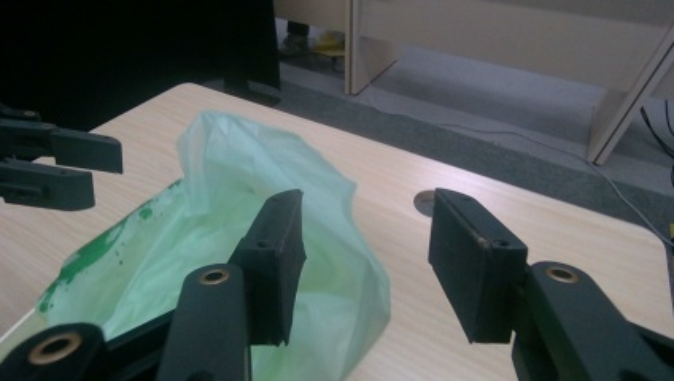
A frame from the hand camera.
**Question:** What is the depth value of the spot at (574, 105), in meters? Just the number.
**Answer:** 1.9

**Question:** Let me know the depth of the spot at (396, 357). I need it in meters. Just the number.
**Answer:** 0.3

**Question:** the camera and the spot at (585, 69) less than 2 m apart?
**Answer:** yes

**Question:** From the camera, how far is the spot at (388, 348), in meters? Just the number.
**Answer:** 0.3

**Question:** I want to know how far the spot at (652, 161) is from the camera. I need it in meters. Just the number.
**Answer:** 1.5

